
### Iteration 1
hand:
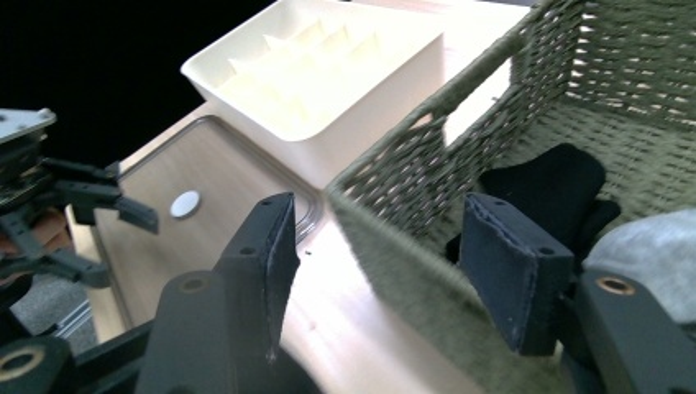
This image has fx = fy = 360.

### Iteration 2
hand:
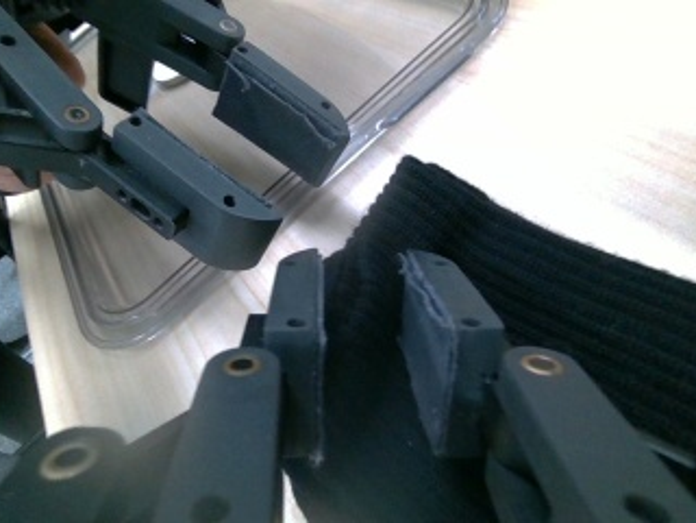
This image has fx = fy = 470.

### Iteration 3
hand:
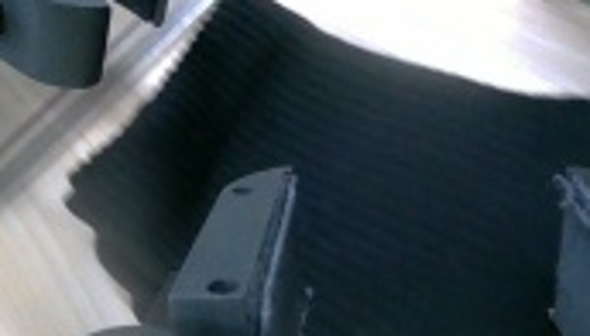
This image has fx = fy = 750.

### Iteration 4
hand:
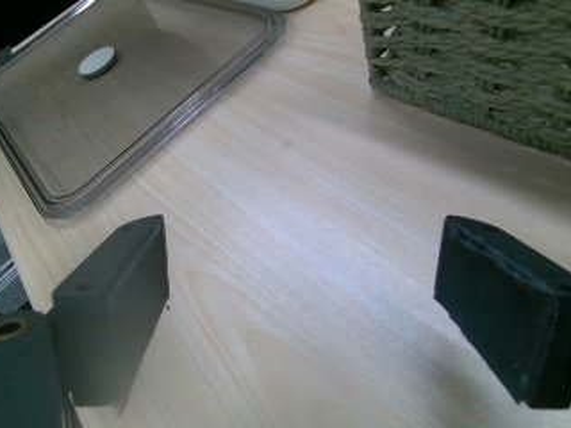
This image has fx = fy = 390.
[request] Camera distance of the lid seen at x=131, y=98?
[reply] 10.8 inches
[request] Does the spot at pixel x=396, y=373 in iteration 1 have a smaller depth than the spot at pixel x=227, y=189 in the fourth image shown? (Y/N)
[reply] N
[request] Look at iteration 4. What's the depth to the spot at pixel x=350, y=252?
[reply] 6.1 inches
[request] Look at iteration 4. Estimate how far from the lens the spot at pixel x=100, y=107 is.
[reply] 11.0 inches
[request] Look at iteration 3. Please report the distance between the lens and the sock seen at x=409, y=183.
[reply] 6.7 inches
